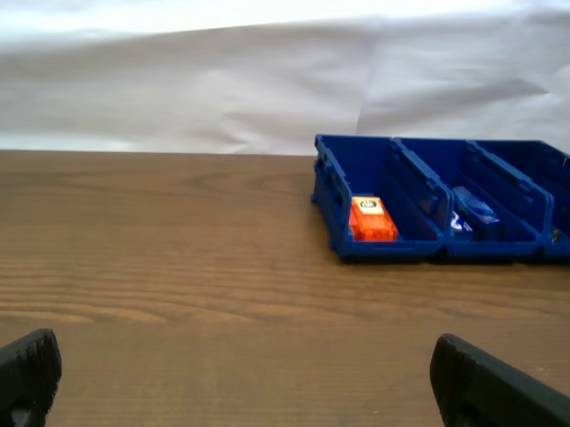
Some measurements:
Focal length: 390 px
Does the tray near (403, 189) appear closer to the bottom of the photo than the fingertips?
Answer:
no
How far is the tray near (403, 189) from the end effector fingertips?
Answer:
approximately 398 mm
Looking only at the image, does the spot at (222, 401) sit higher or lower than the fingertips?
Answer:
lower
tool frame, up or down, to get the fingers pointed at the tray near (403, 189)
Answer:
down
